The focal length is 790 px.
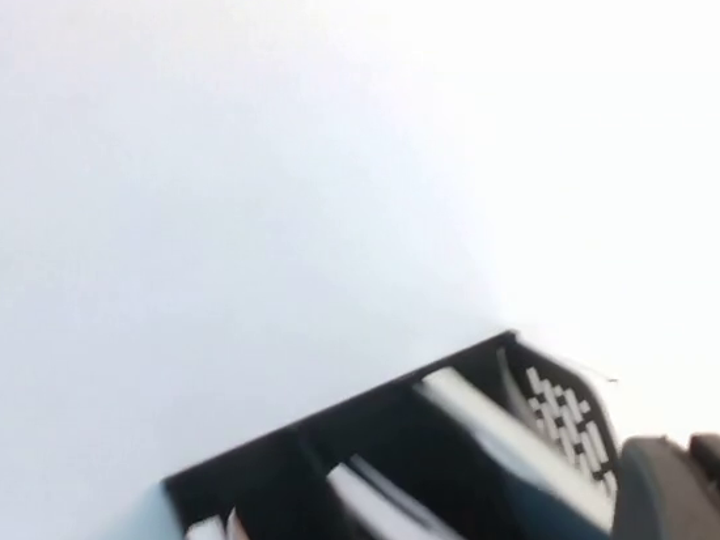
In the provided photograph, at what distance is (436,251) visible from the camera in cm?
54.7

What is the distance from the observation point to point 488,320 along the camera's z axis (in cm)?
58.0

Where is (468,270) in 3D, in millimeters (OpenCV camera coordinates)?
(77, 0, 561)

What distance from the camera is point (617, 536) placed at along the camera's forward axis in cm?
11.1

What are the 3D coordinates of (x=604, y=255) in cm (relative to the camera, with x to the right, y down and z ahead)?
(18.8, -1.1, 61.1)

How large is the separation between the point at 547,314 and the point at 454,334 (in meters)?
0.08

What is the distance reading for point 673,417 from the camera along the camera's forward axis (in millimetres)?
694

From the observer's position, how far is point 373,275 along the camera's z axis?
53.0cm

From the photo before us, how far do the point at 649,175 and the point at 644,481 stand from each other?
0.56 m

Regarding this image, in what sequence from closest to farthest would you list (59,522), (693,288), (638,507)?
(638,507) < (59,522) < (693,288)

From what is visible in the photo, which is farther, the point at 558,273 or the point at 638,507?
the point at 558,273

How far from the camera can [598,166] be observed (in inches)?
23.15

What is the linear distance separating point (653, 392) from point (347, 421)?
29.9cm

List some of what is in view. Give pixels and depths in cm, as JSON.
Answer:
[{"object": "stand", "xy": [344, 432], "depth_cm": 52.4}]

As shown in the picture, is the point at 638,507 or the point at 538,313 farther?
the point at 538,313

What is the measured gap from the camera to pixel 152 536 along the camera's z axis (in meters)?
0.51

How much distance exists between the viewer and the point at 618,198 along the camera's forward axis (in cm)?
60.3

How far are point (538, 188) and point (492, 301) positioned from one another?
0.09 metres
